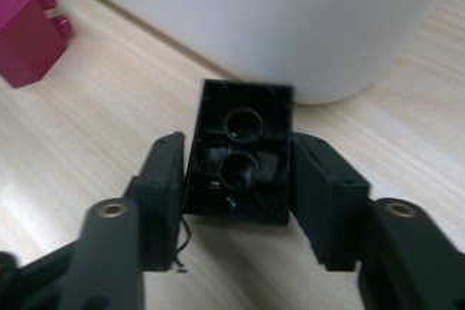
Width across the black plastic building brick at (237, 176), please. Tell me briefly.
To grasp the black plastic building brick at (237, 176), the gripper must open about 28 millimeters.
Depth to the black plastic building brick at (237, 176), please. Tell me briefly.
The depth of the black plastic building brick at (237, 176) is 92 millimeters.
